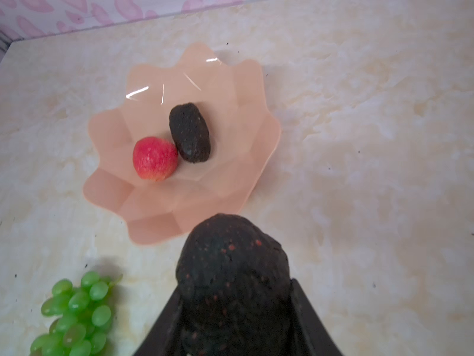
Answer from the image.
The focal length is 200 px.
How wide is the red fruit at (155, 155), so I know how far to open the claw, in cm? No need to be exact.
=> 5 centimetres
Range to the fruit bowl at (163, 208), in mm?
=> 254 millimetres
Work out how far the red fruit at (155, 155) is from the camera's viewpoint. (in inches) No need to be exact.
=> 10 inches
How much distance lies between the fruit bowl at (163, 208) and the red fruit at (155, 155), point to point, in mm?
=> 64 millimetres
